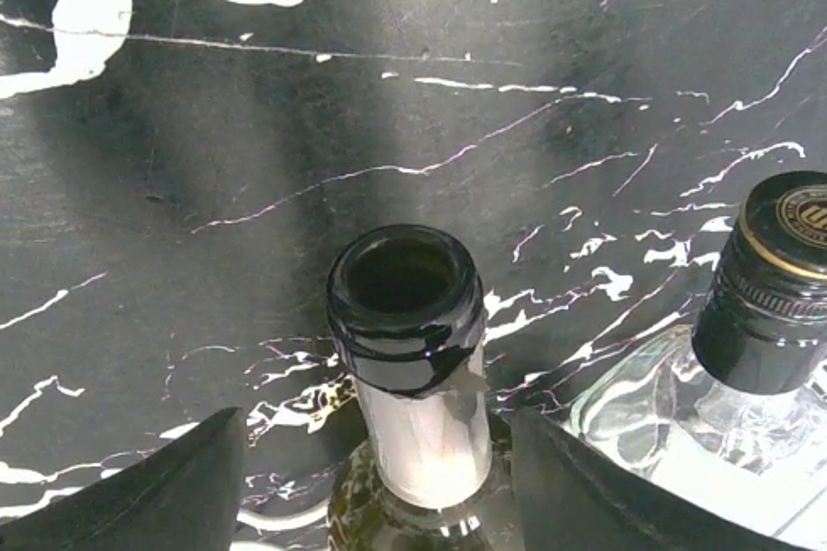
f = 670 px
Operator: Would the NumPy slice img[:, img.shape[1] // 2:] include the gold logo?
Robot: yes
Operator: Tap the gold logo on its side farthest from the bottle located at [425, 531]. Does it scoot left or right as the camera sees it?
Robot: left
Operator: Which of the bottle located at [425, 531] or the gold logo would a wiper moving upward from the image's bottom border reach sooner?
Robot: the bottle
Operator: Suppose you tipped the photo onto its side so its top edge faced right. Which of the gold logo or the bottle located at [425, 531] would sit nearer the right edge?
Robot: the gold logo
